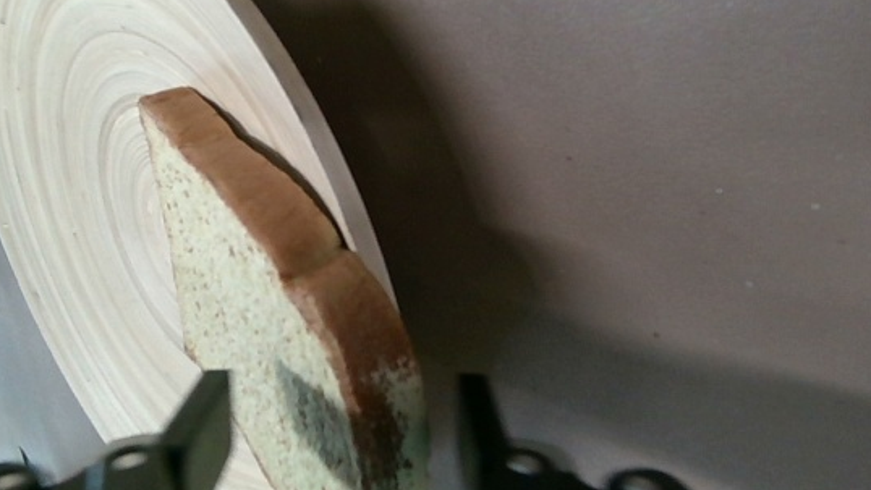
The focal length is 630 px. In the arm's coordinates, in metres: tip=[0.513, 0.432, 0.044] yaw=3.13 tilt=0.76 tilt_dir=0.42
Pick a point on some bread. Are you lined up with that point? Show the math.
Bread: pixel (301, 351)
Spot straight below the gripper: (346, 403)
Gap right in the image ≈ 0.003 m
Gap up in the image ≈ 0.028 m
Image right, in the arm's axes = (cos(yaw), sin(yaw)) = (cos(3.13), sin(3.13)) = (-1.000, 0.012)
Image up, in the arm's axes = (-sin(yaw), cos(yaw)) = (-0.012, -1.000)
Move = gap right × image right + gap up × image up = 0.003 × (-1.000, 0.012) + 0.028 × (-0.012, -1.000) = (-0.003, -0.028) m
Goal = tip + move = (0.513, 0.432) + (-0.003, -0.028) = (0.510, 0.404) m
Length of the move = √((-0.003)² + (-0.028)²) = 0.028 m
Lined up (within 0.02 m)? 0.028 ≥ 0.02, so no
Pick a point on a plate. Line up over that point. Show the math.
Plate: pixel (78, 91)
Spot straight below the gripper: (346, 403)
Gap right in the image ≈ -0.183 m
Gap up in the image ≈ 0.047 m
Image right, in the arm's axes = (cos(yaw), sin(yaw)) = (cos(3.13), sin(3.13)) = (-1.000, 0.012)
Image up, in the arm's axes = (-sin(yaw), cos(yaw)) = (-0.012, -1.000)
Move = gap right × image right + gap up × image up = -0.183 × (-1.000, 0.012) + 0.047 × (-0.012, -1.000) = (0.182, -0.049) m
Goal = tip + move = (0.513, 0.432) + (0.182, -0.049) = (0.695, 0.383) m
Length of the move = √(0.182² + (-0.049)²) = 0.188 m
Already lined up (within 0.02 m)? 0.188 ≥ 0.02, so no
